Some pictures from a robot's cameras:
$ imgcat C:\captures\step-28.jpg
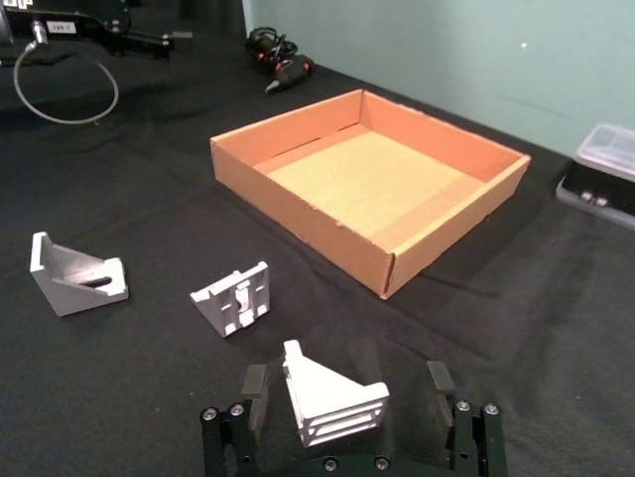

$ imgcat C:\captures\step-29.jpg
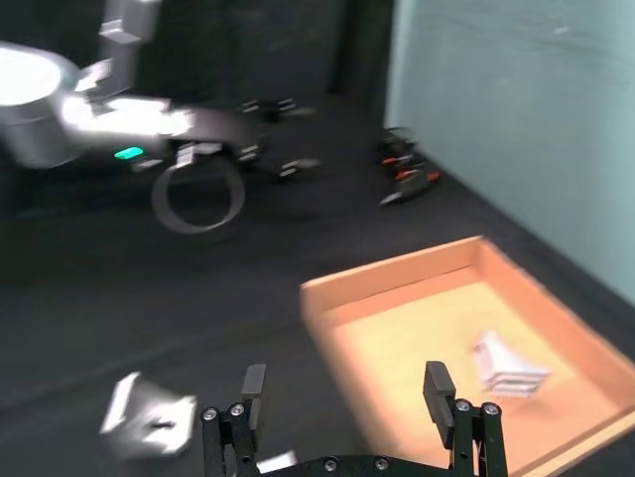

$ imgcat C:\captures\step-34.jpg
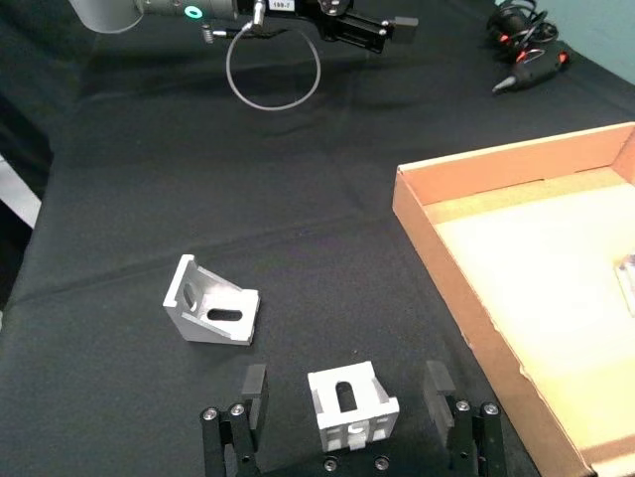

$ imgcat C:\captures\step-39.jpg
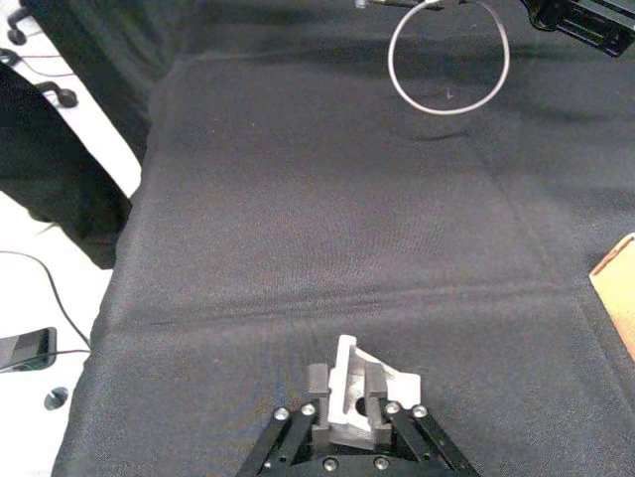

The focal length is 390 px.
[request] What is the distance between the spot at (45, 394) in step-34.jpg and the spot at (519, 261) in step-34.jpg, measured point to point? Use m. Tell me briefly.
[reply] Estimated: 0.30 metres.
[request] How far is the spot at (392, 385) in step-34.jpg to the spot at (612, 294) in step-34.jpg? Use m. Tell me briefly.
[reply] Roughly 0.16 metres.
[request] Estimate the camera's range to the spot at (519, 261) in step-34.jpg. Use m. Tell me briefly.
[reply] Roughly 0.26 metres from the viewpoint.
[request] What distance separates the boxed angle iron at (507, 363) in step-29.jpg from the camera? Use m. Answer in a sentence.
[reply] The boxed angle iron at (507, 363) in step-29.jpg sits about 0.29 metres away.
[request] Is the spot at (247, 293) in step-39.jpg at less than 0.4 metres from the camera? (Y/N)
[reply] Y
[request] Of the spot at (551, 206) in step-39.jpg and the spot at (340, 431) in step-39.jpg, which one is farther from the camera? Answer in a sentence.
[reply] The spot at (551, 206) in step-39.jpg is farther.
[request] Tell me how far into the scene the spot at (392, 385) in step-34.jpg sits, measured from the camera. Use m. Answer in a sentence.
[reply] That's 0.21 metres.
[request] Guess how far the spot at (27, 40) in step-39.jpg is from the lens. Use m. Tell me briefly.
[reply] Estimated at 1.48 metres.
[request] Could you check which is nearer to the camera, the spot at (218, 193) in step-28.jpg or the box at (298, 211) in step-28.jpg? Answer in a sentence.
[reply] The closer one is the box at (298, 211) in step-28.jpg.
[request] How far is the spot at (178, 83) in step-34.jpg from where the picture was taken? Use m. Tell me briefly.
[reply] Roughly 0.45 metres.
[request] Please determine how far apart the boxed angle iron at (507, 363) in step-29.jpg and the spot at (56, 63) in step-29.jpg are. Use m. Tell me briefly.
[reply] Around 0.46 metres, point to point.
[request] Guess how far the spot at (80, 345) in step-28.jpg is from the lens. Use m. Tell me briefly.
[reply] Somewhere near 0.22 metres.
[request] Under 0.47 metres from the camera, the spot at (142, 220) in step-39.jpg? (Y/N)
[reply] Y
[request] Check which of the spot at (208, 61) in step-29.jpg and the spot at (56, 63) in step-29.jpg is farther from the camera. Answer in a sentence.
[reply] That would be the spot at (208, 61) in step-29.jpg.
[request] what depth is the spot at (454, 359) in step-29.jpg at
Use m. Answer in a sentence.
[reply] I'd estimate 0.34 metres.
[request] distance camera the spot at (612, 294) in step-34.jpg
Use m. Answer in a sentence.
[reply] The camera is 0.25 metres from the spot at (612, 294) in step-34.jpg.
